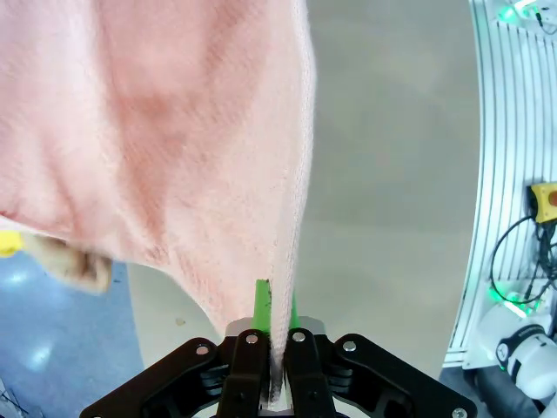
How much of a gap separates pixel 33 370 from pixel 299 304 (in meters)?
2.733

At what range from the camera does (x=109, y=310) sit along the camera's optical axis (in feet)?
5.204

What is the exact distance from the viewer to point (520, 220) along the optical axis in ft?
1.846

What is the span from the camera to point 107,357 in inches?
65.55

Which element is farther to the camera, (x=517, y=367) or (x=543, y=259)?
(x=543, y=259)

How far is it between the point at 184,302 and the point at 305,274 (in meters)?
0.218

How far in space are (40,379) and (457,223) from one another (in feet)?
9.854

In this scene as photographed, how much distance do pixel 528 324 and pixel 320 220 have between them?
0.520 meters

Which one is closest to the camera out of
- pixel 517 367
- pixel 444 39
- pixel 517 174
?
pixel 444 39

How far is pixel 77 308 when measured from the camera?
161.8cm

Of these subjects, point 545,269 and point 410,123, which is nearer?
point 410,123

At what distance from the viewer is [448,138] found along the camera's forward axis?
0.429 metres

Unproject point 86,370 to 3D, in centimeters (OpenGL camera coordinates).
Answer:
(-133.4, -108.9, -172.0)

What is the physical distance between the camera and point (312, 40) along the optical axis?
0.425m

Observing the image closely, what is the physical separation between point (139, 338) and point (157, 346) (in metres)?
0.041

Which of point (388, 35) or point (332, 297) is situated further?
point (332, 297)

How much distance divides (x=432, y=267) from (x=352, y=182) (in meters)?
0.196

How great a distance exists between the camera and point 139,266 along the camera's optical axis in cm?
52.5

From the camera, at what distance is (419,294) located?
1.574 feet

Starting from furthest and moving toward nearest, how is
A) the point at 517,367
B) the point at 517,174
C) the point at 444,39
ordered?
the point at 517,174 > the point at 517,367 > the point at 444,39

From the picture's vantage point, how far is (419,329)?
492 mm

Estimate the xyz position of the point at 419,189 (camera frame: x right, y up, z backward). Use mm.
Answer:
(217, 38, -449)

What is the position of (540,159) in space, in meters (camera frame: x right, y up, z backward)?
(0.599, 0.124, -0.535)
